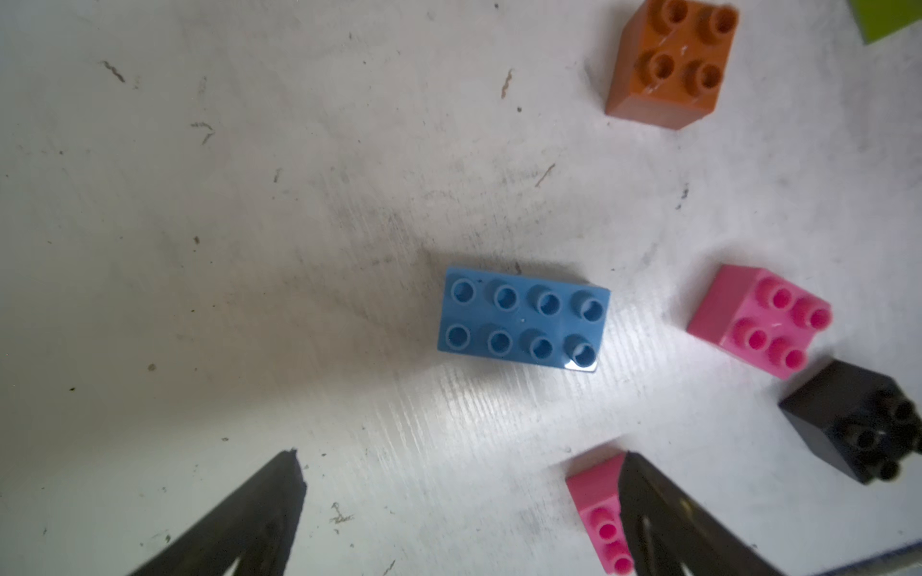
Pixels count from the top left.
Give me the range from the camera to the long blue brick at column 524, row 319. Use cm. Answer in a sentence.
Seen from the camera, the long blue brick at column 524, row 319 lies at a depth of 12.4 cm.
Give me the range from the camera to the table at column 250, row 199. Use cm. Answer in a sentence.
Seen from the camera, the table at column 250, row 199 lies at a depth of 13.8 cm.
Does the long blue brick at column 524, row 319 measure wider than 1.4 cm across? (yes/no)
Yes
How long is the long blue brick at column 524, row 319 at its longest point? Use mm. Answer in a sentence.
The physical length of the long blue brick at column 524, row 319 comes to roughly 63 mm.
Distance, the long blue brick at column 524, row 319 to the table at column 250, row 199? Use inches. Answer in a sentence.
The long blue brick at column 524, row 319 and the table at column 250, row 199 are 4.9 in apart.
